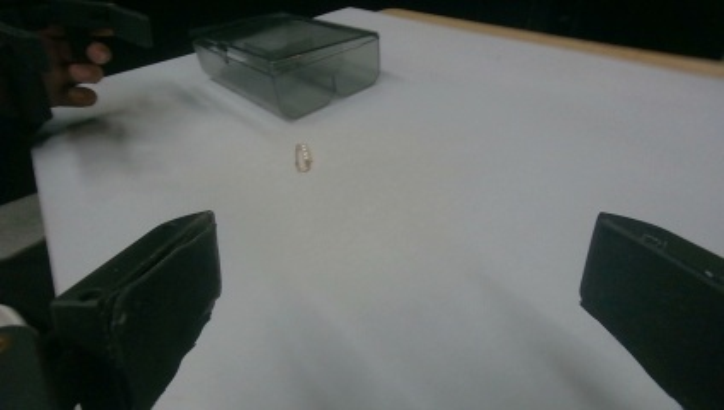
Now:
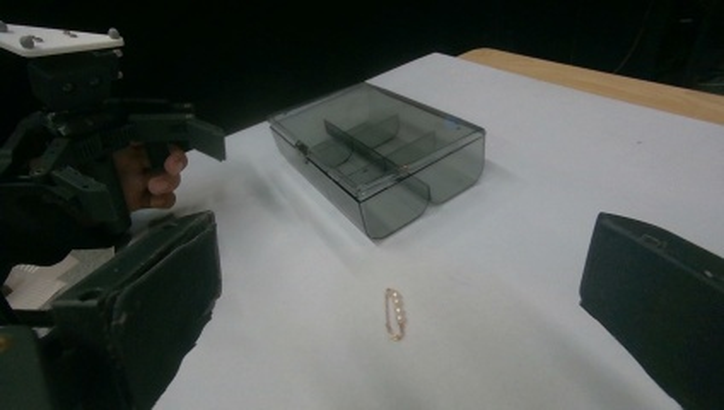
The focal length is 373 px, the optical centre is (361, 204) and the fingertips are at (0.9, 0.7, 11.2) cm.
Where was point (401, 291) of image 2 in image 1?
[309, 144]
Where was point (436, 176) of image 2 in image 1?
[339, 70]
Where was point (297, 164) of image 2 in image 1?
[220, 73]
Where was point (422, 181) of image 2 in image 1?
[327, 70]
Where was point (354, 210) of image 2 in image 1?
[268, 89]
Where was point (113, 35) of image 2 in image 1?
out of view
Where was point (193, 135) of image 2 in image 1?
[116, 22]
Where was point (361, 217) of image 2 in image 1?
[275, 94]
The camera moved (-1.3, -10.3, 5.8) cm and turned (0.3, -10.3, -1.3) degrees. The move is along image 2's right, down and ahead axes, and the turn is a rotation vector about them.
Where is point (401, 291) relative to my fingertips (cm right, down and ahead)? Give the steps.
Match in image 1: (309, 144)
Lens distortion: small
With the camera's turn undone = (309, 144) rotated by (-0.3, 10.3, 1.3) degrees = (378, 146)
Disparity in y = 146 - 291 = -145 px
Pixels from centre = 146 - 204 = -58 px
Depth = (focal length * move down - pixels from centre * move ahead) / disparity = (373 * (-10.3) - (-58) * 5.8) / (-145) = (-3841.9 - (-336.4)) / (-145) = -3505.5 / (-145) = 24.2 cm
Right of the camera = (x - centre x) * depth / focal length = (401 - 361) * 24.2 / 373 = 2.6 cm
Down from the camera = (y - centre y) * depth / focal length = (291 - 204) * 24.2 / 373 = 5.6 cm
From the fingertips = (right, down, depth) - fingertips = (2.6, 5.6, 24.2) - (0.9, 0.7, 11.2) = (1.7, 4.9, 13.0) cm
Is that point where the fingertips would close? no
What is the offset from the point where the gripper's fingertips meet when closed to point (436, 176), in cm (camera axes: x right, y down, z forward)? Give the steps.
Match in image 1: (339, 70)
Lens distortion: small
With the camera's turn undone = (339, 70) rotated by (-0.3, 10.3, 1.3) degrees = (409, 72)
Disparity in y = 72 - 176 = -104 px
Pixels from centre = 72 - 204 = -132 px
Depth = (focal length * move down - pixels from centre * move ahead) / disparity = (373 * (-10.3) - (-132) * 5.8) / (-104) = (-3841.9 - (-765.6)) / (-104) = -3076.3 / (-104) = 29.6 cm
Right of the camera = (x - centre x) * depth / focal length = (436 - 361) * 29.6 / 373 = 6.0 cm
Down from the camera = (y - centre y) * depth / focal length = (176 - 204) * 29.6 / 373 = -2.2 cm
From the fingertips = (right, down, depth) - fingertips = (6.0, -2.2, 29.6) - (0.9, 0.7, 11.2) = (5.1, -2.9, 18.4) cm
Is that point where the fingertips would close? no
